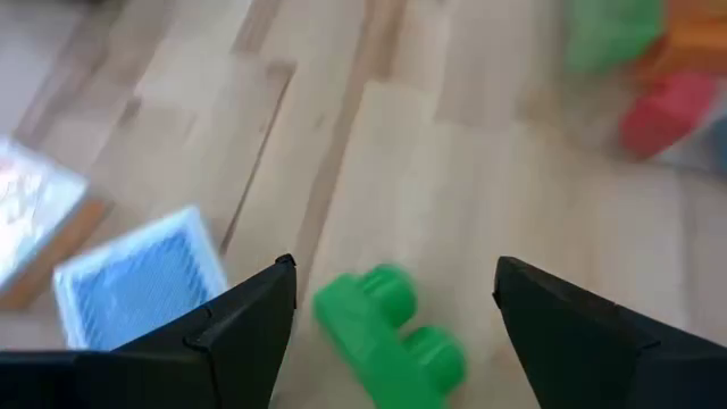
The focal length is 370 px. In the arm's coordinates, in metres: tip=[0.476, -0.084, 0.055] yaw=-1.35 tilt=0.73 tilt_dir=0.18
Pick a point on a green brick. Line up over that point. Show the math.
Green brick: at (386, 334)
Spot straight below the gripper: (389, 294)
Offset right in the picture: about -0.002 m
Offset up in the picture: about -0.015 m
Picture right, in the arm's axes = (cos(yaw), sin(yaw)) = (cos(-1.35), sin(-1.35)) = (0.219, -0.976)
Picture up, in the arm's axes = (-sin(yaw), cos(yaw)) = (0.976, 0.219)
Move = offset right * picture right + offset up * picture up = -0.002 * (0.219, -0.976) + (-0.015) * (0.976, 0.219) = (-0.015, -0.001) m
New position = tip + move = (0.476, -0.084) + (-0.015, -0.001) = (0.461, -0.085) m
Length of the move = sqrt((-0.015)^2 + (-0.001)^2) = 0.015 m
Lined up to begin with (within 0.02 m)? 0.015 < 0.02, so yes
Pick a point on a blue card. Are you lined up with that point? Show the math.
Blue card: at (143, 278)
Spot straight below the gripper: (389, 294)
Offset right in the picture: about -0.106 m
Offset up in the picture: about 0.008 m
Picture right, in the arm's axes = (cos(yaw), sin(yaw)) = (cos(-1.35), sin(-1.35)) = (0.219, -0.976)
Picture up, in the arm's axes = (-sin(yaw), cos(yaw)) = (0.976, 0.219)
Move = offset right * picture right + offset up * picture up = -0.106 * (0.219, -0.976) + 0.008 * (0.976, 0.219) = (-0.015, 0.105) m
New position = tip + move = (0.476, -0.084) + (-0.015, 0.105) = (0.461, 0.021) m
Length of the move = sqrt((-0.015)^2 + 0.105^2) = 0.106 m
Lined up (within 0.02 m)? 0.106 >= 0.02, so no
